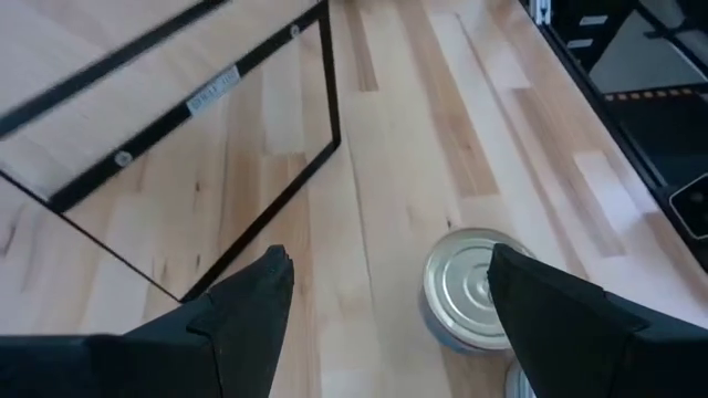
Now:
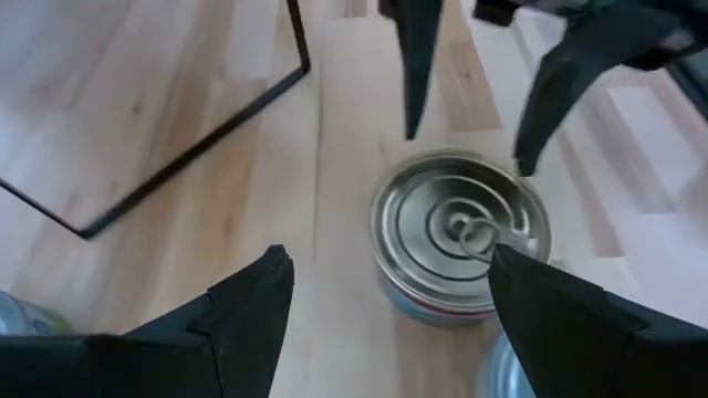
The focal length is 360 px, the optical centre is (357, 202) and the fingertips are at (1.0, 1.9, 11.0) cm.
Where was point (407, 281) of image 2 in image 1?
[453, 326]
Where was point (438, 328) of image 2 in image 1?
[475, 358]
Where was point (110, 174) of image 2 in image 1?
[190, 247]
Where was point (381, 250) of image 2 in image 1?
[433, 302]
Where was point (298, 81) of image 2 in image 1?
[331, 154]
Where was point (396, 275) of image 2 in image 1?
[446, 322]
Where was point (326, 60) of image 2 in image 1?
[351, 134]
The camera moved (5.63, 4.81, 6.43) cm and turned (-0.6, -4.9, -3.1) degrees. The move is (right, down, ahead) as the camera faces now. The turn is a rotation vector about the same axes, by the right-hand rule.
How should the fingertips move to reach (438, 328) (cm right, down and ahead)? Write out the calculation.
In image 1: (475, 358)
Lens distortion: small
With the camera's turn undone = (475, 358) rotated by (0.6, 4.9, 3.1) degrees = (501, 366)
Shift in x = 501 - 438 = 63 px
Pixels from centre = 501 - 357 = 144 px
Depth = (focal length * move right - pixels from centre * move ahead) / shift = (360 * 5.63 - 144 * 6.43) / 63 = (2026.8 - 925.92) / 63 = 1100.88 / 63 = 17.5 cm
Right of the camera = (x - centre x) * depth / focal length = (438 - 357) * 17.5 / 360 = 3.9 cm
Down from the camera = (y - centre y) * depth / focal length = (328 - 202) * 17.5 / 360 = 6.1 cm
Offset = (right, down, depth) - fingertips = (3.9, 6.1, 17.5) - (1.0, 1.9, 11.0) = (2.9, 4.2, 6.5) cm
Between the fingers? no
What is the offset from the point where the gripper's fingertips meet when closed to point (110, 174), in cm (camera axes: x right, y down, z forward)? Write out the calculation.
In image 1: (190, 247)
Lens distortion: small
With the camera's turn undone = (190, 247) rotated by (0.6, 4.9, 3.1) degrees = (224, 234)
Shift in x = 224 - 110 = 114 px
Pixels from centre = 224 - 357 = -133 px
Depth = (focal length * move right - pixels from centre * move ahead) / shift = (360 * 5.63 - (-133) * 6.43) / 114 = (2026.8 - (-855.19)) / 114 = 2881.99 / 114 = 25.3 cm
Right of the camera ~ -17.6 cm
Down from the camera ~ -2.0 cm
Offset = (right, down, depth) - fingertips = (-17.6, -2.0, 25.3) - (1.0, 1.9, 11.0) = (-18.6, -3.9, 14.3) cm
Between the fingers? no
